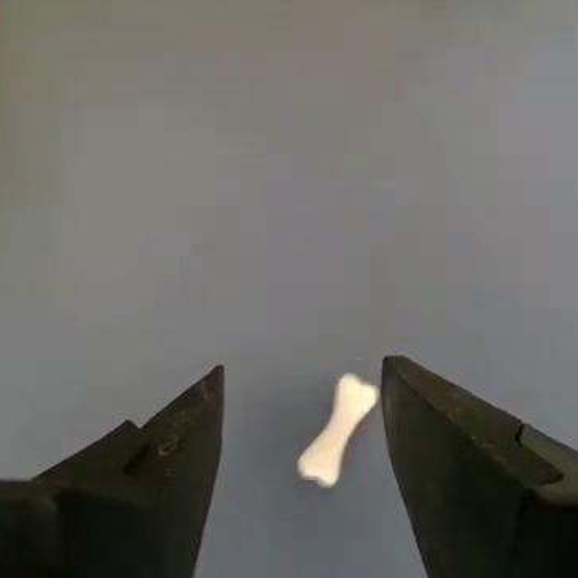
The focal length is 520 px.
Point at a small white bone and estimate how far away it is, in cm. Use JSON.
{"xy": [357, 395], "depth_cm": 12.0}
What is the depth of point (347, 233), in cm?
13.0
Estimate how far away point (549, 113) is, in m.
0.133
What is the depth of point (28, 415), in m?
0.127
